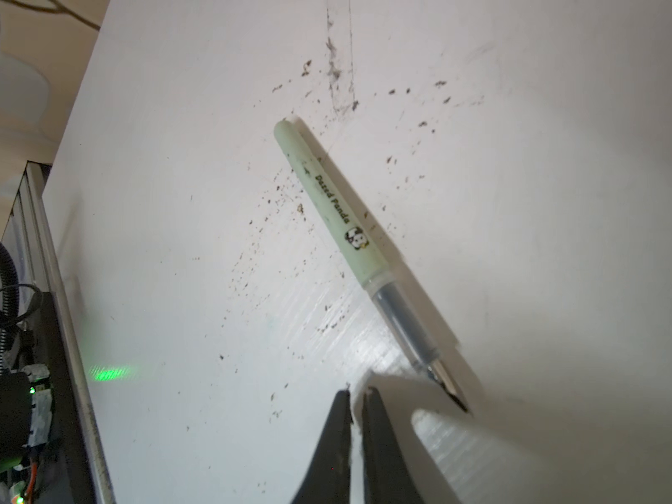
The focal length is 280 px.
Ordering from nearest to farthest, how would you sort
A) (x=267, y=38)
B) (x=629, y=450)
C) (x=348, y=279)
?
(x=629, y=450) < (x=348, y=279) < (x=267, y=38)

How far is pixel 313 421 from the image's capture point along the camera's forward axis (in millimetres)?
109

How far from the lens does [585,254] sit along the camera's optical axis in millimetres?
67

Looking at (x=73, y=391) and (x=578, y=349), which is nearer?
(x=578, y=349)

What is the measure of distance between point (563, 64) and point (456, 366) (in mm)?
86

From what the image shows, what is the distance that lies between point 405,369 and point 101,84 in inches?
14.40

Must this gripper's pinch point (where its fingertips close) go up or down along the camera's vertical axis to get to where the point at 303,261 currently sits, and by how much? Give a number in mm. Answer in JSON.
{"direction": "up", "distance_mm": 46}

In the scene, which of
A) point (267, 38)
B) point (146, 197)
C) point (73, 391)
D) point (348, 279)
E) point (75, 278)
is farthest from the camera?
point (75, 278)

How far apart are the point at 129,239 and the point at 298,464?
7.34 inches

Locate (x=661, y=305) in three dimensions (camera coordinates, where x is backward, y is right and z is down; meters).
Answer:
(-0.059, 0.074, 0.011)

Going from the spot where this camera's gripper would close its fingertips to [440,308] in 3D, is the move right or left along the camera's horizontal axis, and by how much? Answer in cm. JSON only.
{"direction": "right", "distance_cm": 2.6}

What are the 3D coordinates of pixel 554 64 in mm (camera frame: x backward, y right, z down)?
(-75, 62, -49)

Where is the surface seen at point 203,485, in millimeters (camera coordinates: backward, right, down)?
(-141, -63, 104)

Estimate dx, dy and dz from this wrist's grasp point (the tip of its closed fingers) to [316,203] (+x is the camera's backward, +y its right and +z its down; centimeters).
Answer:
(-1.0, -1.4, -6.6)

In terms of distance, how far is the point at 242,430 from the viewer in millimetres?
129

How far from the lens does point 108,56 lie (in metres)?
0.283

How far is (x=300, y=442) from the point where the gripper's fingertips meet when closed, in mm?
32

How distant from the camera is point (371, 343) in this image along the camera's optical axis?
0.099 meters

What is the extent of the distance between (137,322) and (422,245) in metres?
0.191

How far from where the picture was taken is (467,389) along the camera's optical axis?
81 mm

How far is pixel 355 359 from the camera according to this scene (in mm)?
102

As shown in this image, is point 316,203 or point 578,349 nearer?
point 578,349

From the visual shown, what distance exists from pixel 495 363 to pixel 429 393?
2.2cm

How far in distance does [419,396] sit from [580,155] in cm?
7.9

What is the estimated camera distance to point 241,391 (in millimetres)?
131

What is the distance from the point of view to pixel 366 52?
11.1cm

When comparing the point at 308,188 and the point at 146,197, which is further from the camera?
the point at 146,197
